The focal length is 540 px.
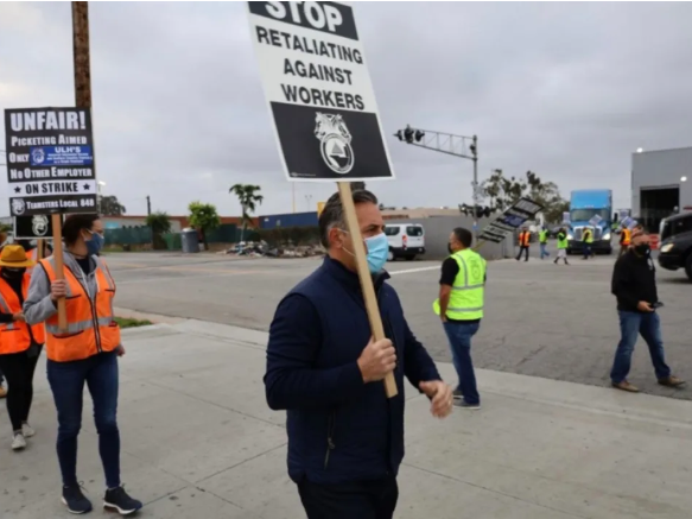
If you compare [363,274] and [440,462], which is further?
[440,462]

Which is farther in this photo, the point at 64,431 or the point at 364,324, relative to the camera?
the point at 64,431

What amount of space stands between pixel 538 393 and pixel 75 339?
14.6 ft

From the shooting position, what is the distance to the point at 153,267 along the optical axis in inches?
1087

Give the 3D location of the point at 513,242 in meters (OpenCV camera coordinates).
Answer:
(9.39, -0.93, 30.27)

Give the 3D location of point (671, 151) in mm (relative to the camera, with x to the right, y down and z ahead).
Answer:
(20335, -6752, 33518)

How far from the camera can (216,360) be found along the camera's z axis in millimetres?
7475

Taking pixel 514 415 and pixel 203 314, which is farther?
pixel 203 314

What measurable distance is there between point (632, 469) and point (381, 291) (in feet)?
9.38

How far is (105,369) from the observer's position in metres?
3.54

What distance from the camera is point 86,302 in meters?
3.49

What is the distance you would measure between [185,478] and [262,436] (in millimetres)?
854

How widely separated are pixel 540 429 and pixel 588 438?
39cm

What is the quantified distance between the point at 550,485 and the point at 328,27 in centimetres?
321

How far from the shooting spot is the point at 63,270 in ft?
11.3

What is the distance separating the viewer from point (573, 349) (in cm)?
755

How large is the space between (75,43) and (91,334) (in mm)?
6151

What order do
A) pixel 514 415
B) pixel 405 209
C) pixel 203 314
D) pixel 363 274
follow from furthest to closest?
pixel 405 209 → pixel 203 314 → pixel 514 415 → pixel 363 274

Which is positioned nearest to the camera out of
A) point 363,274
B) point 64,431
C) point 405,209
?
point 363,274

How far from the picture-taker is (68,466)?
3.43 m

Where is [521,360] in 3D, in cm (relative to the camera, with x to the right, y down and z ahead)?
(232, 133, 712)

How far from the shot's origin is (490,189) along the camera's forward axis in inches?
2656

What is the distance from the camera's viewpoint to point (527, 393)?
18.7ft
